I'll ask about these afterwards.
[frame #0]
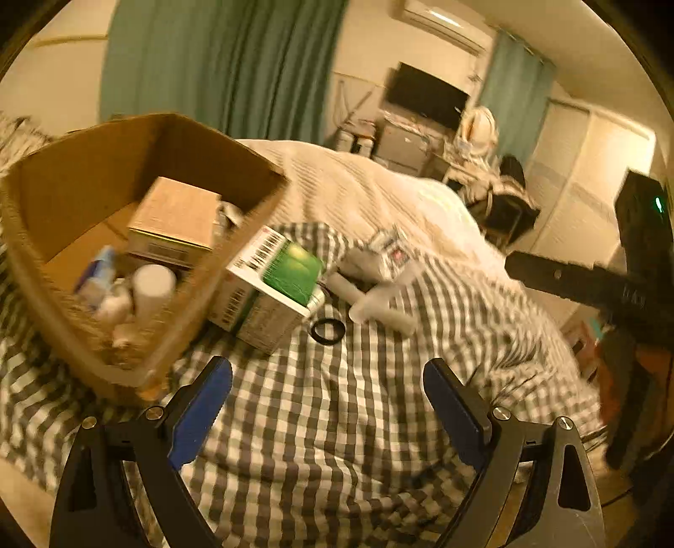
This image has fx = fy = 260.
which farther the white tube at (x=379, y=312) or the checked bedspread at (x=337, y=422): white tube
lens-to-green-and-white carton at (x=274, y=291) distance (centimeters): 20.8
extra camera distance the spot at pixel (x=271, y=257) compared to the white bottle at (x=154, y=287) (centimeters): 7.7
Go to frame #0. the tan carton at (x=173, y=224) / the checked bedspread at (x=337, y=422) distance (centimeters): 22.4
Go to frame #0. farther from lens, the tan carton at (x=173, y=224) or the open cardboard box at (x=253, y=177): open cardboard box
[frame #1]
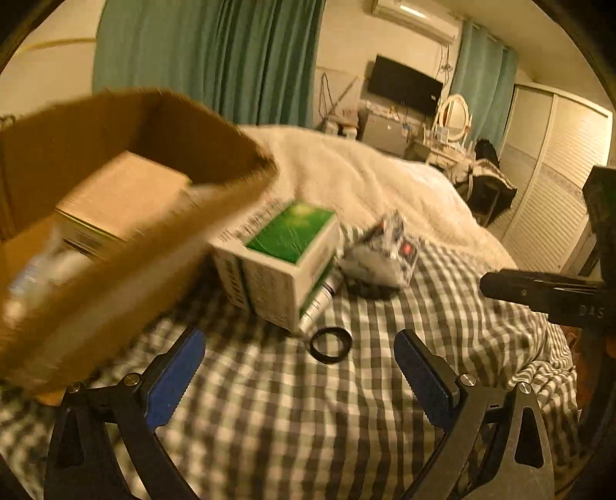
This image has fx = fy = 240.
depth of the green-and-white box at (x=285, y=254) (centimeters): 17.0
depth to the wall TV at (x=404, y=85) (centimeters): 158.8
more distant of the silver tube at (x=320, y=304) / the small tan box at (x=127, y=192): silver tube
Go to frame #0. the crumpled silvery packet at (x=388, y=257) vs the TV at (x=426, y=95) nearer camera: crumpled silvery packet
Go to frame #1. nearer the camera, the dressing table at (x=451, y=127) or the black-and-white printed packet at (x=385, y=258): black-and-white printed packet
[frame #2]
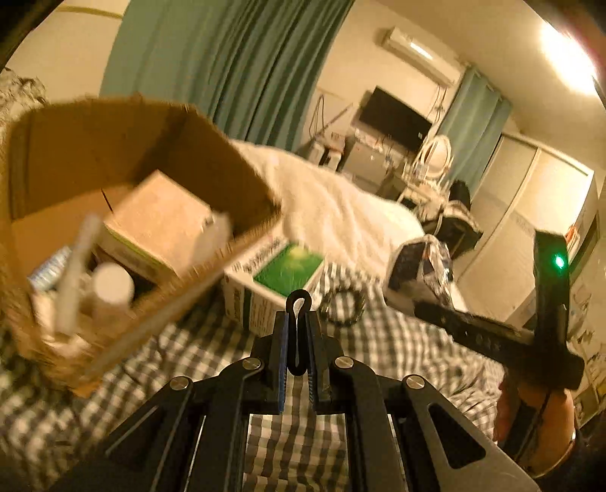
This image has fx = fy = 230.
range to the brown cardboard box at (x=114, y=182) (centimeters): 23.4
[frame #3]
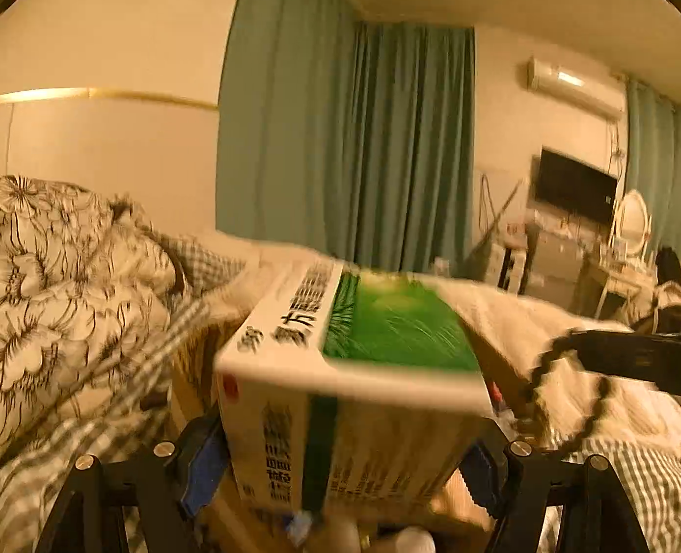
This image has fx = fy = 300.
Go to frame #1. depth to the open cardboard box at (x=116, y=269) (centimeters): 9.2
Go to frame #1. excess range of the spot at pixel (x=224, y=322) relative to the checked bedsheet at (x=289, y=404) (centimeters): 5.3
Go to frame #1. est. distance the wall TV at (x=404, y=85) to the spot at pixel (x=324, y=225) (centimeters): 235.5
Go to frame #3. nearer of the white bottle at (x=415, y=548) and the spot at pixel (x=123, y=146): white bottle at (x=415, y=548)
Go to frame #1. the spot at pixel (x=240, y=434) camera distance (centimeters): 13.0
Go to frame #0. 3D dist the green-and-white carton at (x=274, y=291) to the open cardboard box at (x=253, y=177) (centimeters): 16.6
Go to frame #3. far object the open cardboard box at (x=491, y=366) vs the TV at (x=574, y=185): TV
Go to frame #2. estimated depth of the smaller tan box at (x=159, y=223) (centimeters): 15.7
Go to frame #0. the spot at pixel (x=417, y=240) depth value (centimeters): 49.7
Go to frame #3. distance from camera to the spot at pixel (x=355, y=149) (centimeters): 229.8
